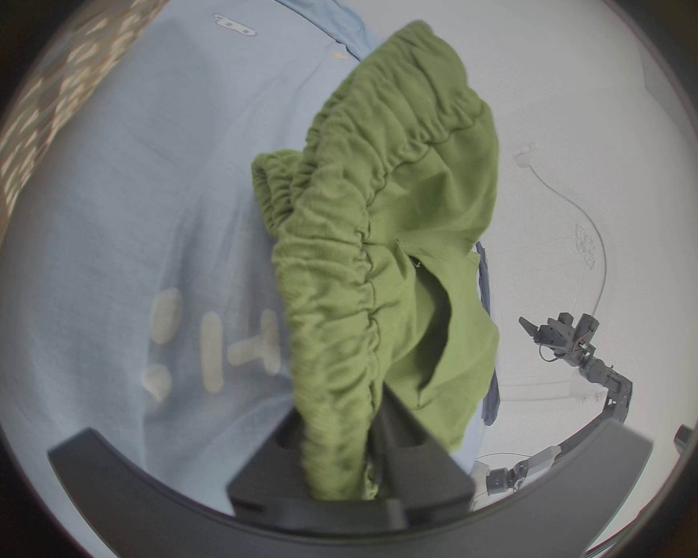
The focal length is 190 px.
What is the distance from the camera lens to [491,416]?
440 millimetres

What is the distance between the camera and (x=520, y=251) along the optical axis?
2.461 feet

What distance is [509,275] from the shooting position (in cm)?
78.0

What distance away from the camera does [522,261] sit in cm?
73.8

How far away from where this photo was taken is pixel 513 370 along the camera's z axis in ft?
2.174

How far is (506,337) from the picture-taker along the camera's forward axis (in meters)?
0.730

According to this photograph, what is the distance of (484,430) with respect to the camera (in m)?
0.436

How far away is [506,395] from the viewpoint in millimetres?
645

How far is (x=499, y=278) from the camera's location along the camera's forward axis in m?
0.815
